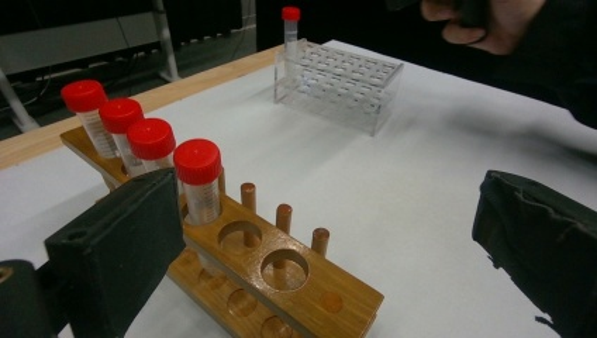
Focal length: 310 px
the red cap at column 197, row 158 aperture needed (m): 0.020
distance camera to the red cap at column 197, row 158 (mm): 137
